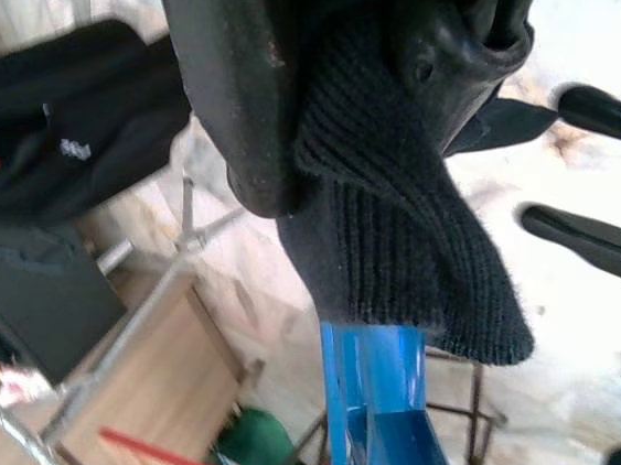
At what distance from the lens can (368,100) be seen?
0.195 ft

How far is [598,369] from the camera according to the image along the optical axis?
113.0cm

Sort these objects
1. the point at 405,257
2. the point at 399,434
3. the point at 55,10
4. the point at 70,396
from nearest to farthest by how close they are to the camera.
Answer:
1. the point at 405,257
2. the point at 399,434
3. the point at 70,396
4. the point at 55,10

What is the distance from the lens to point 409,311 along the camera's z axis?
0.203 feet

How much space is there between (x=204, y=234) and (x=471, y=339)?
95.9 cm

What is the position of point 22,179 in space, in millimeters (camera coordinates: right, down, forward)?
(-363, -67, 540)

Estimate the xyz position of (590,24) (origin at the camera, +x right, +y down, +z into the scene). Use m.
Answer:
(0.466, -0.347, 0.753)

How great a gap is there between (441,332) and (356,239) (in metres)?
0.02

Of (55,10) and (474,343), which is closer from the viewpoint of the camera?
(474,343)

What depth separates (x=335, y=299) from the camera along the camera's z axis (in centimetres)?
6.6

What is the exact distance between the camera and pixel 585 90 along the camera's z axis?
0.22 meters

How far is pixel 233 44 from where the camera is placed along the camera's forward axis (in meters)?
0.06

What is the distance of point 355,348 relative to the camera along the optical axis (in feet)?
0.32

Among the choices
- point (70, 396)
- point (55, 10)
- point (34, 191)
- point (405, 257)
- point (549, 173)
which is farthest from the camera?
point (55, 10)

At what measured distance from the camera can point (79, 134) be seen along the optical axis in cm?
62.0

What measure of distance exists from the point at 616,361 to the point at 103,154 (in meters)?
1.22

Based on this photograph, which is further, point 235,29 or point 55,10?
point 55,10

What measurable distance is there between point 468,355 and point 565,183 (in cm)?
99.6

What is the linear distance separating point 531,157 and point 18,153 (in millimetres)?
904

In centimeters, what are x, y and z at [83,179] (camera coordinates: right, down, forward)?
(-30.9, -7.3, 58.8)

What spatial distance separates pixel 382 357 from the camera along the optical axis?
8.5 centimetres

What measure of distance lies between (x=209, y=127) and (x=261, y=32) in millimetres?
16

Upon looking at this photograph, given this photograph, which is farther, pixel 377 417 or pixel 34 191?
pixel 34 191
